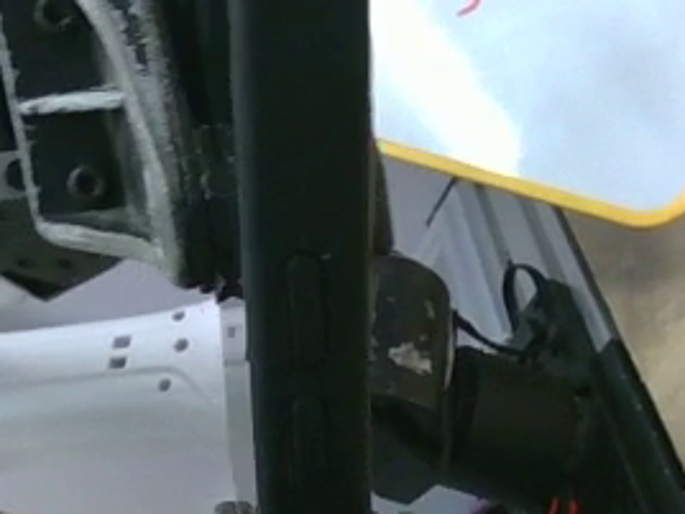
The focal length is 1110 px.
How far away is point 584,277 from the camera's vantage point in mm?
552

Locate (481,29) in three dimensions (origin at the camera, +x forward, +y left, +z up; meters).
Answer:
(0.482, -0.058, 0.093)

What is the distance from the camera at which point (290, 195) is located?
8.3cm

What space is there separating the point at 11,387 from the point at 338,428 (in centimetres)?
40.6

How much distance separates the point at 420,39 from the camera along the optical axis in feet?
1.608

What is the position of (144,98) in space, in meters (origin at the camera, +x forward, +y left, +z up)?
(0.172, 0.030, 0.023)

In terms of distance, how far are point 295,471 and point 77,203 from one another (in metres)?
0.126

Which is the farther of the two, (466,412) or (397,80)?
(397,80)

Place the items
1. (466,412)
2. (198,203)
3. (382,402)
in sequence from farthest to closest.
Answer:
(466,412) → (382,402) → (198,203)

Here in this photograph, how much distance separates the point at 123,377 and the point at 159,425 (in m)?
0.025

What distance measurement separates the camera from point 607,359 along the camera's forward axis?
0.500m

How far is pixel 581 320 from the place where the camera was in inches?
20.97

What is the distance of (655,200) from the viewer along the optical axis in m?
0.450

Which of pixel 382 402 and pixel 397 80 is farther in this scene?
pixel 397 80

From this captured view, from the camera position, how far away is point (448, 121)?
1.577 feet

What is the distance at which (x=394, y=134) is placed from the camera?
0.487 meters

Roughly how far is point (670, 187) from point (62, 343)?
0.850 feet

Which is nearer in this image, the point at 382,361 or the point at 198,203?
the point at 198,203

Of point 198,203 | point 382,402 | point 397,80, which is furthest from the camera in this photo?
point 397,80

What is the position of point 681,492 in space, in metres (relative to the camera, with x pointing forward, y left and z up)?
(0.418, -0.130, -0.090)

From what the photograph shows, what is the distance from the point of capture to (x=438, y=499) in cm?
58.3

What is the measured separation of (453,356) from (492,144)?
9.0cm
